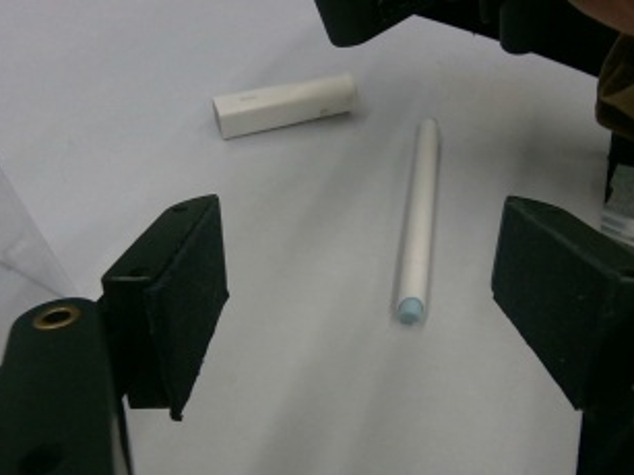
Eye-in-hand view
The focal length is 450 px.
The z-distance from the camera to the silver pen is 24 cm.
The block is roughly 2 cm across.
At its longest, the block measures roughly 9 cm.
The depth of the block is 27 cm.
